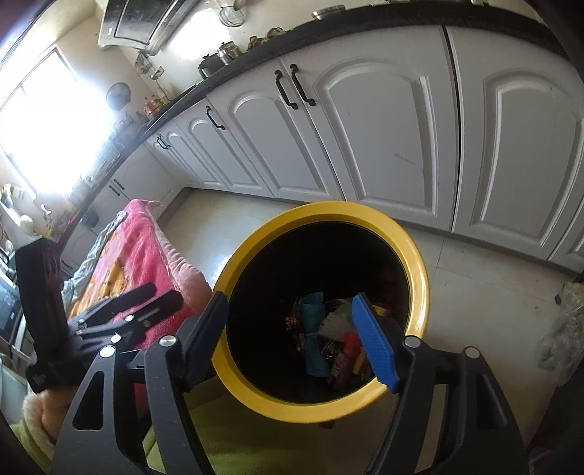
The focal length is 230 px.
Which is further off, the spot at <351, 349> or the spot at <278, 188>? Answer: the spot at <278, 188>
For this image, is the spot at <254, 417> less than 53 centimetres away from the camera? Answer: yes
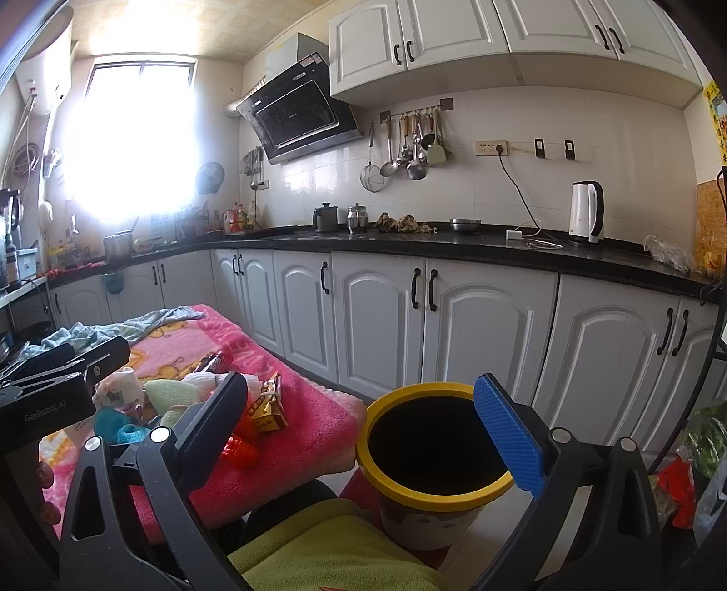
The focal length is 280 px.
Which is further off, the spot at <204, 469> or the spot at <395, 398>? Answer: the spot at <395, 398>
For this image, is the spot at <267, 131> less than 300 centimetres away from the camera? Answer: yes
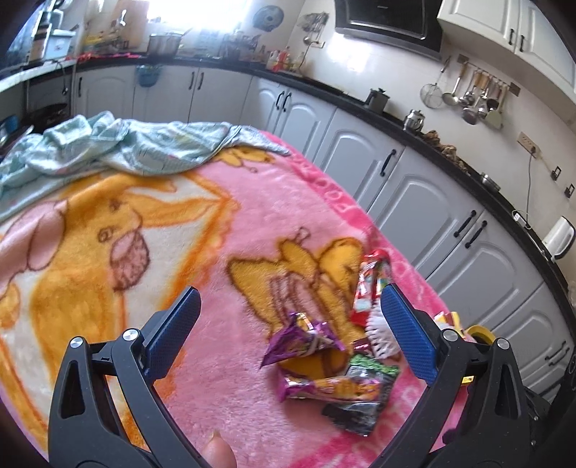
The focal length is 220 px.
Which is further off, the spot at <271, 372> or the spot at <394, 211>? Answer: the spot at <394, 211>
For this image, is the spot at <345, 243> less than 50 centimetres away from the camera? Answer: yes
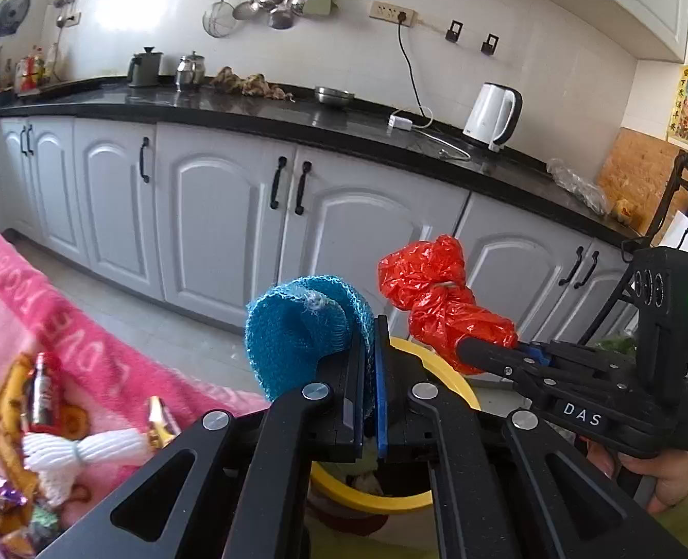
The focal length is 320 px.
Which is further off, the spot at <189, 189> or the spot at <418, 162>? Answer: the spot at <189, 189>
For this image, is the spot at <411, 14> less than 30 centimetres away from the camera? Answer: no
